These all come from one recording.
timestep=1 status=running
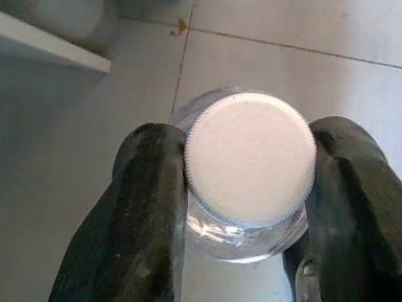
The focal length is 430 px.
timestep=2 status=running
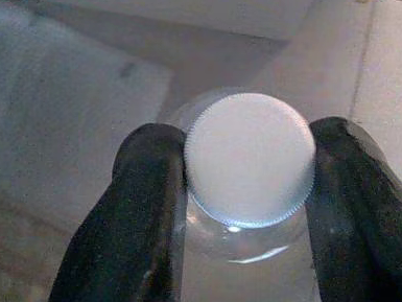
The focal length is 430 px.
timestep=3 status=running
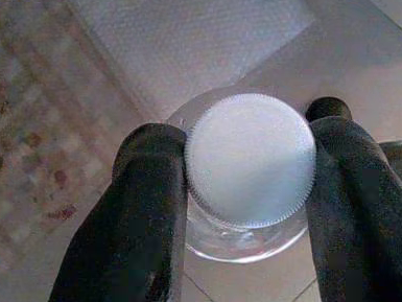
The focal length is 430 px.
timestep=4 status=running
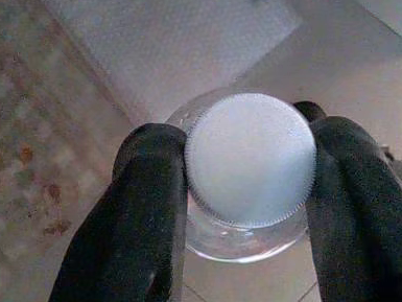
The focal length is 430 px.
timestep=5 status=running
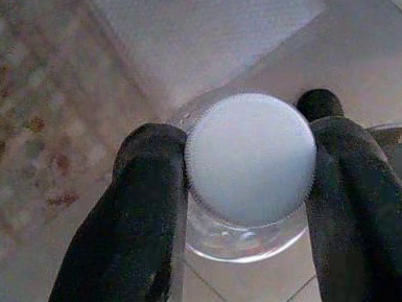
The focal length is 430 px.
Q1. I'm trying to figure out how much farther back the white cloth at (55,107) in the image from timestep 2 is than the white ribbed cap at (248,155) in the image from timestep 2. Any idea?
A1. ~55.7 cm

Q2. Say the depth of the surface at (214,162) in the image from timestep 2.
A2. ~9.0 cm

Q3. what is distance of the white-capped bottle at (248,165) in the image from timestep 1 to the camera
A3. ~8.8 cm

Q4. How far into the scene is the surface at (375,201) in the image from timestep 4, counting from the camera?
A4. ~6.7 cm

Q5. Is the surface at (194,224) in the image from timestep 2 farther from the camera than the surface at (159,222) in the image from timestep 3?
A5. yes

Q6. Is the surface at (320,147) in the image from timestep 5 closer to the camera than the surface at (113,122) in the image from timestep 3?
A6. yes

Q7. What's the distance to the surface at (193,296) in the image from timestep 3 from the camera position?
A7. ~67.5 cm

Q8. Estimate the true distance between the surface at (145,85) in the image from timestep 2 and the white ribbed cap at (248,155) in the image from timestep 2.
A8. ~55.1 cm

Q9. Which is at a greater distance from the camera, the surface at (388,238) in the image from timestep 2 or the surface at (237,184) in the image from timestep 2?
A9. the surface at (237,184) in the image from timestep 2

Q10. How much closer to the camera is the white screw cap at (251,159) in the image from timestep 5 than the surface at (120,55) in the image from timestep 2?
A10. 53.9 cm

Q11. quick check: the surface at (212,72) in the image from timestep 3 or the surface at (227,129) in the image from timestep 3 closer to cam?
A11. the surface at (227,129) in the image from timestep 3

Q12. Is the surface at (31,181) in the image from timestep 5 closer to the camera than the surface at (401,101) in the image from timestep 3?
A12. no

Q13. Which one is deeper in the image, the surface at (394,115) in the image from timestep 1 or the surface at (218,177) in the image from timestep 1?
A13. the surface at (394,115) in the image from timestep 1

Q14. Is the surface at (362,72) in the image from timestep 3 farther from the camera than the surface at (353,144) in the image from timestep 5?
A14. yes

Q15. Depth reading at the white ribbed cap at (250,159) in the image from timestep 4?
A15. ~8.7 cm

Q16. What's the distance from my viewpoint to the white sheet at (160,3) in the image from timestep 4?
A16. ~61.2 cm

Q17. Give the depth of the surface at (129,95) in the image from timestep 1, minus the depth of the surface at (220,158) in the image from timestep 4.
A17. 55.6 cm

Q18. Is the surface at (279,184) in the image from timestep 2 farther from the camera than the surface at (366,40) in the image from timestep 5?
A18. no

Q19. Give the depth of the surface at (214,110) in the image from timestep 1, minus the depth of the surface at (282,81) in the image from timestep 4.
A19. -50.9 cm

